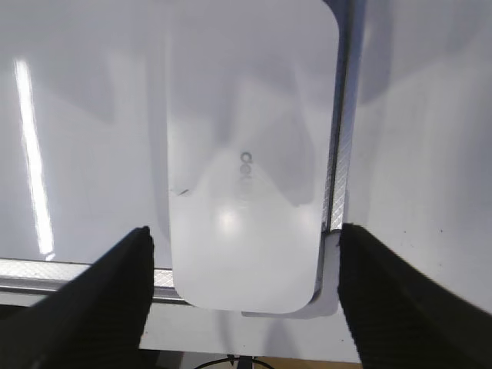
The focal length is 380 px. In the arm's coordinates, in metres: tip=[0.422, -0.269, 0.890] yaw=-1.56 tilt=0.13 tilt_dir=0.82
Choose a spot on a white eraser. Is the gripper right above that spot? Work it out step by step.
White eraser: at (247, 150)
Where the gripper would land: (249, 210)
Offset right in the picture ≈ -0.001 m
Offset up in the picture ≈ 0.024 m
Picture right, in the arm's axes = (cos(yaw), sin(yaw)) = (cos(-1.56), sin(-1.56)) = (0.011, -1.000)
Picture up, in the arm's axes = (-sin(yaw), cos(yaw)) = (1.000, 0.011)
Move = offset right × picture right + offset up × picture up = -0.001 × (0.011, -1.000) + 0.024 × (1.000, 0.011) = (0.024, 0.001) m
Target = tip + move = (0.422, -0.269) + (0.024, 0.001) = (0.446, -0.268) m
Length of the move = √(0.024² + 0.001²) = 0.024 m
Lined up (within 0.02 m)? 0.024 ≥ 0.02, so no
